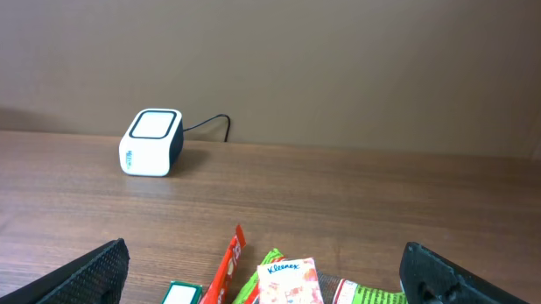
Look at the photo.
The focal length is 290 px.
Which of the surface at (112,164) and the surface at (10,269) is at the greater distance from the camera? the surface at (112,164)
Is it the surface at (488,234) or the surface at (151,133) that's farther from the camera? the surface at (151,133)
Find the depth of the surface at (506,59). around 21.1 inches
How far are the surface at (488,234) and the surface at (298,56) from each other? around 16.4 inches
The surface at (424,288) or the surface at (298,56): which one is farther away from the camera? the surface at (298,56)
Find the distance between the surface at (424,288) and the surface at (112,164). around 22.1 inches
